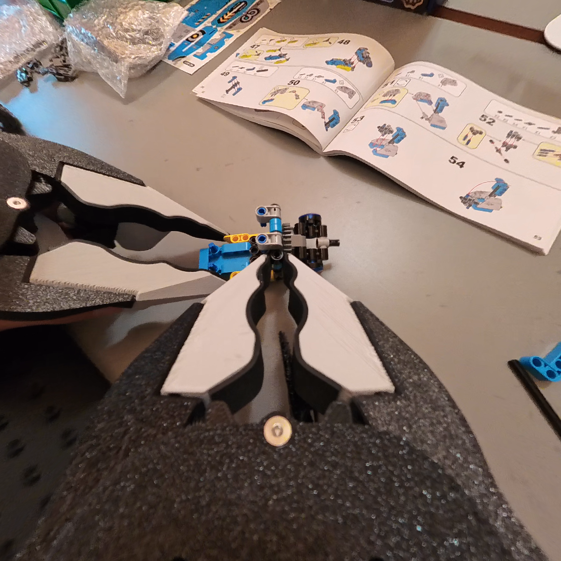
The distance between the camera and pixel (500, 192) comes out to 7.1 inches.
Pixel (179, 421) is at a depth of 2.2 inches.
Ranking pixel (102, 396) and pixel (214, 80) by depth, the farther comes out as pixel (214, 80).
Pixel (536, 125) has a depth from the camera of 7.7 inches.
Measured from the camera, pixel (73, 443) is 5.6 inches away.
Relative to the camera, pixel (526, 171) sits at a depth of 7.2 inches.
Going straight from pixel (102, 396) to pixel (500, 192) covers 12.8 inches.
